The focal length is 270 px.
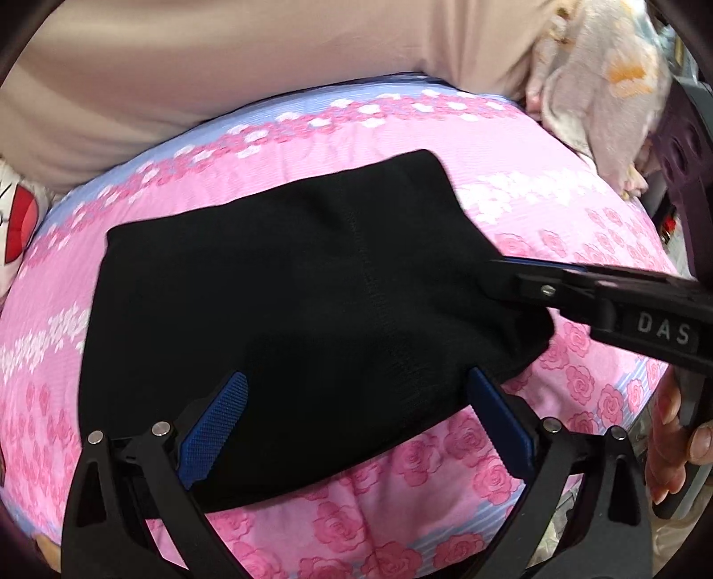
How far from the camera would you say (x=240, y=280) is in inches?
5.94

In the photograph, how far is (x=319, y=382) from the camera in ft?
0.405

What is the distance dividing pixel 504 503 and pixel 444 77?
27.61 inches

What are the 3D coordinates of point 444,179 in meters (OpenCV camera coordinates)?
(0.062, -0.077, 0.171)

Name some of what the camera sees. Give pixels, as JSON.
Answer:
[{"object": "pale patterned cloth", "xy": [602, 89]}]

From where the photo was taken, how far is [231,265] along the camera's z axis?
15.6 centimetres

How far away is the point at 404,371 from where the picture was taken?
0.394ft

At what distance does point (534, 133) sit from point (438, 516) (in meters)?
0.596

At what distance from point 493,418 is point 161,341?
0.176 meters

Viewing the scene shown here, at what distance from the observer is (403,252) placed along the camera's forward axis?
0.149m

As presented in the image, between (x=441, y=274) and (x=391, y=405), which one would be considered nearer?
(x=391, y=405)

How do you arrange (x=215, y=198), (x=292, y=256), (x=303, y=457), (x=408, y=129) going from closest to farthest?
(x=303, y=457), (x=292, y=256), (x=215, y=198), (x=408, y=129)

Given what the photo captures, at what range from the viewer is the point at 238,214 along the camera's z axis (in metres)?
0.177

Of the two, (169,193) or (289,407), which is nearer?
(289,407)

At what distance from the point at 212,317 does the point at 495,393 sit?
5.70 inches

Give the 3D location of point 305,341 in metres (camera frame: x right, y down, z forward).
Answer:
(-0.024, 0.025, 0.131)

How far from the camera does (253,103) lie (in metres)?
0.421

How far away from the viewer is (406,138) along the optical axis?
334 millimetres
